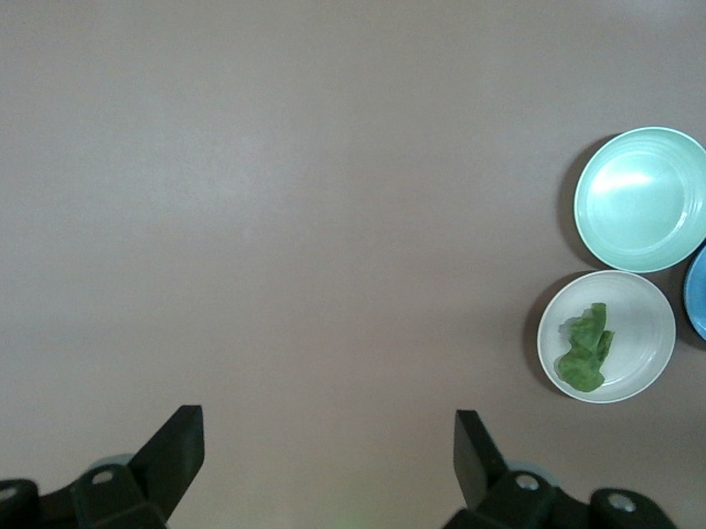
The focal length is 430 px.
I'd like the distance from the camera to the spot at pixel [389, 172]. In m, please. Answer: approximately 0.60 m
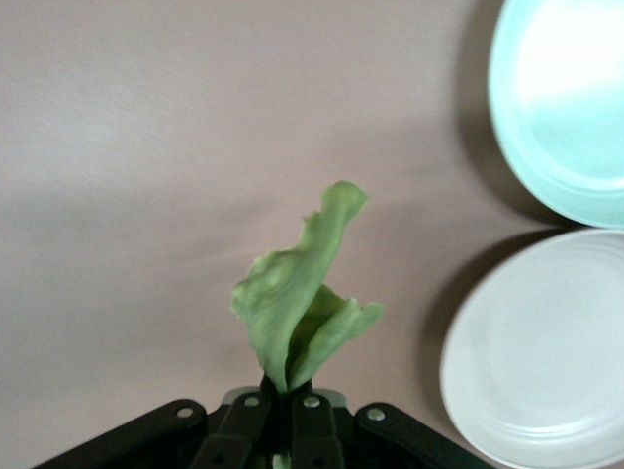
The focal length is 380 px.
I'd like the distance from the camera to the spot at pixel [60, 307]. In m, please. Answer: approximately 0.28 m
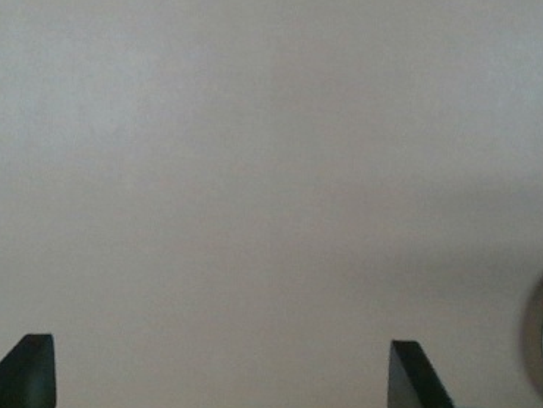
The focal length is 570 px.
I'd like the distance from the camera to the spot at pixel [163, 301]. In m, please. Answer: approximately 0.60 m
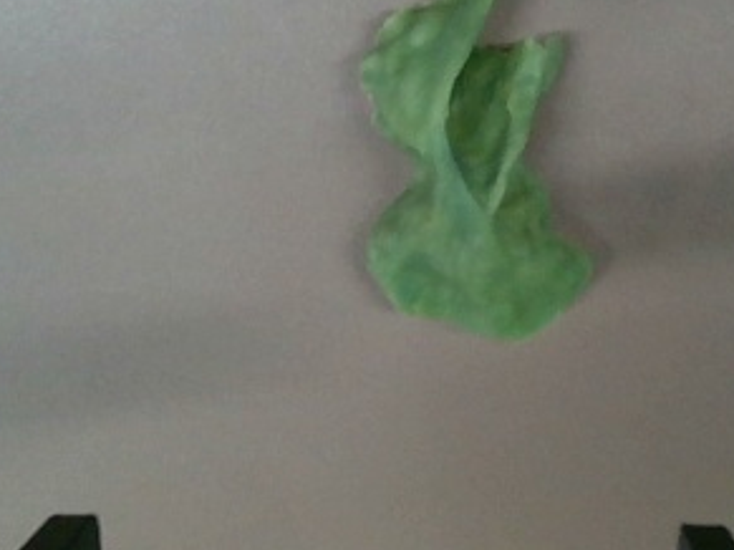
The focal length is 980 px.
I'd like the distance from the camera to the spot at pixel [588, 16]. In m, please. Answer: approximately 0.30 m
